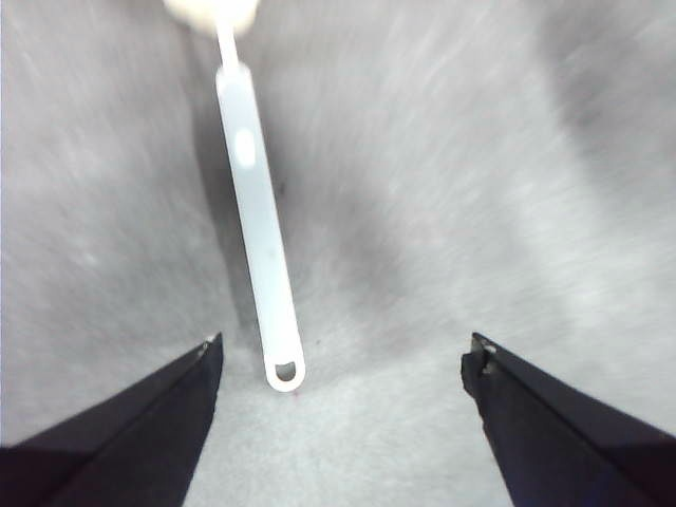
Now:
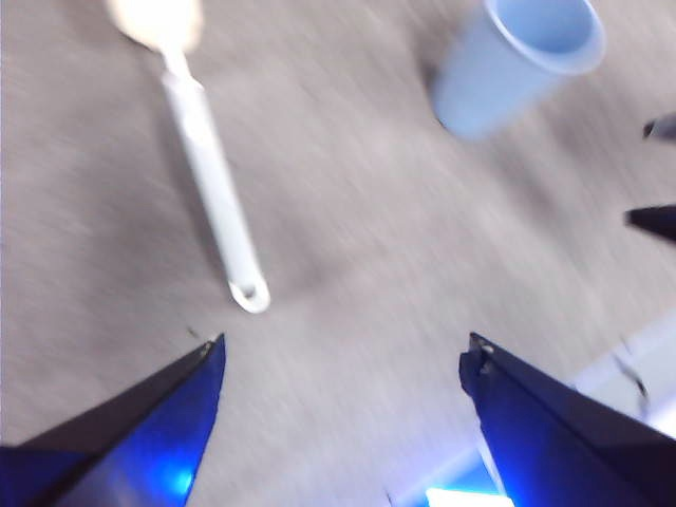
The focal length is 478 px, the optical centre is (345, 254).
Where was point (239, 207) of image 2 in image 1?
[288, 251]
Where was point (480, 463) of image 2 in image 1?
on the gripper
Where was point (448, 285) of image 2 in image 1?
hidden
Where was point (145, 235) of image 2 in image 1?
[167, 276]
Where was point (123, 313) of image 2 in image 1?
[126, 377]
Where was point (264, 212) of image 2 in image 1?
[318, 261]
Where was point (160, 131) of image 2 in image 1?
[203, 141]
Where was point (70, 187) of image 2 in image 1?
[83, 204]
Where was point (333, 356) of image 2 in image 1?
[380, 463]
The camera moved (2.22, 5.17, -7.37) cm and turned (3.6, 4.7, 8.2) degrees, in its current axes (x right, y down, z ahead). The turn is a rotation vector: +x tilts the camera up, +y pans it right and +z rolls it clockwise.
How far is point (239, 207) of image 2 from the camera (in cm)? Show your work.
In image 1: (288, 251)
Lens distortion: small
With the camera's turn undone = (288, 251) rotated by (-3.6, -4.7, -8.2) degrees = (250, 292)
Disparity in y = 292 - 207 = 85 px
Pixels from centre = 292 - 254 = 38 px
Depth = (focal length * move down - pixels from centre * move ahead) / disparity = (478 * 5.17 - 38 * (-7.37)) / 85 = (2471.26 - (-280.06)) / 85 = 2751.32 / 85 = 32.4 cm
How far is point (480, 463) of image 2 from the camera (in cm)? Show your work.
In image 1: it moves with the camera, so can't triangulate
Depth: about 6.1 cm
